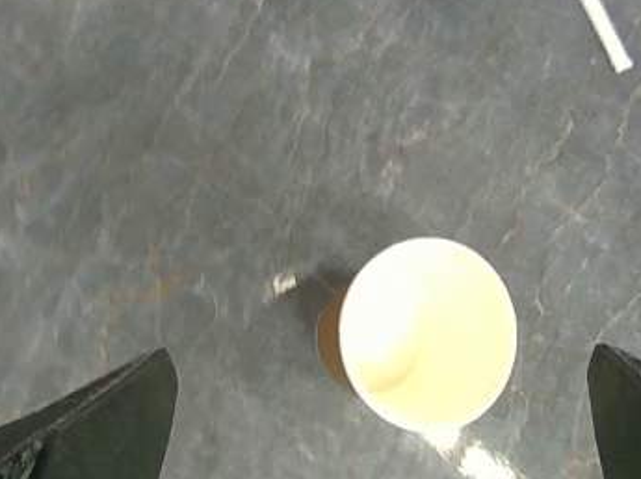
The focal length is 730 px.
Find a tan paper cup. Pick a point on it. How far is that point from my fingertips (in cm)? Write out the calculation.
Where the fingertips would meet: at (379, 367), depth ≈ 14.9 cm
Tan paper cup: at (428, 320), depth ≈ 41.4 cm
Ahead = object depth − fingertip depth = 41.4 − 14.9 = 26.5 cm
Right of the fingertips ≈ 2.4 cm
Down from the fingertips ≈ 0.7 cm
Straight-line distance = √(ahead² + right² + down²) = √(26.5² + 2.4² + 0.7²) = 26.6 cm
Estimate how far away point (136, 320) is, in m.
0.375
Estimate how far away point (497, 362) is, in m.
0.353
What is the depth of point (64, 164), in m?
0.371
